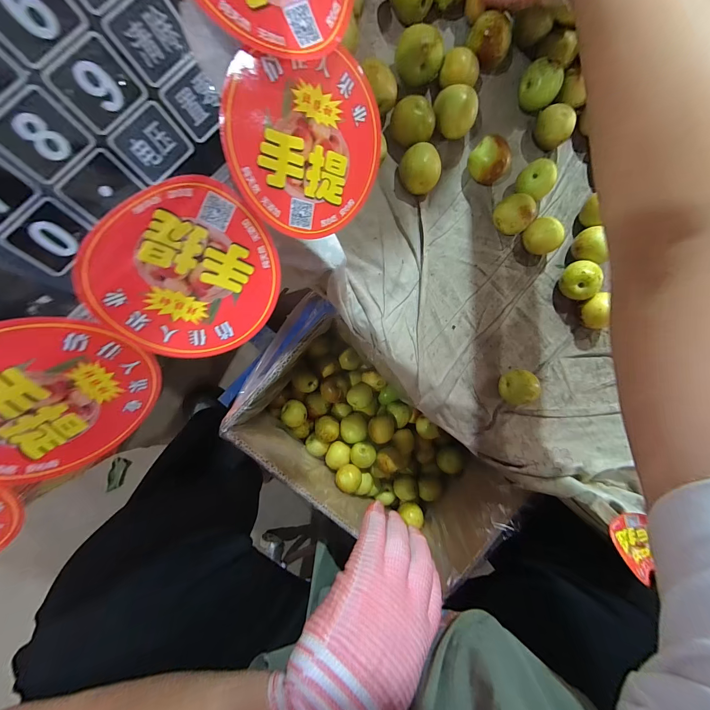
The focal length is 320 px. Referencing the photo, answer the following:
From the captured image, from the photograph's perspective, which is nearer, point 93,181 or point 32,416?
point 93,181

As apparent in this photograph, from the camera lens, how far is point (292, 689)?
0.558 feet

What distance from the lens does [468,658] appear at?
202 mm

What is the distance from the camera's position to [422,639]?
210 millimetres

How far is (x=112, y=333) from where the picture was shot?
0.131m

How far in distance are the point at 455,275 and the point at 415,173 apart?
0.108 meters

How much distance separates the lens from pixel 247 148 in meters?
0.127

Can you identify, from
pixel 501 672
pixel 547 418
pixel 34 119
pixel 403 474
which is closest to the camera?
pixel 34 119

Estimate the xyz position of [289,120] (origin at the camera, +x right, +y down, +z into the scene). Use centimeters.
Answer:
(-2.7, -9.8, 13.2)

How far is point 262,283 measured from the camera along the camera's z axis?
154 mm

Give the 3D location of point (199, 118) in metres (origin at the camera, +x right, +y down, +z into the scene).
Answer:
(-0.056, -0.086, 0.114)

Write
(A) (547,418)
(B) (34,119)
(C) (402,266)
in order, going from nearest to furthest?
1. (B) (34,119)
2. (C) (402,266)
3. (A) (547,418)

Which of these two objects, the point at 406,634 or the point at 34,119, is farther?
the point at 406,634

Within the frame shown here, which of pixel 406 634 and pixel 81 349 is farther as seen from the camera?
pixel 406 634

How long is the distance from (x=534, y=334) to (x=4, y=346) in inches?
16.20

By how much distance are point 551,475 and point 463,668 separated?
210 millimetres

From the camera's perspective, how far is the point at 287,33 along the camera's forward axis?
0.117 m

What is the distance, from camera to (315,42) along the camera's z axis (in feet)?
0.407

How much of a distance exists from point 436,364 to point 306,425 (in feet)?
0.863

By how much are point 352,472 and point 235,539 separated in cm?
18.4

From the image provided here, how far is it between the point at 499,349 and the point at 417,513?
0.998 feet

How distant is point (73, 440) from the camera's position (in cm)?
14.5

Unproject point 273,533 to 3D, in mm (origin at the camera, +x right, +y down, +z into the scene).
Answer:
(-184, 402, 710)
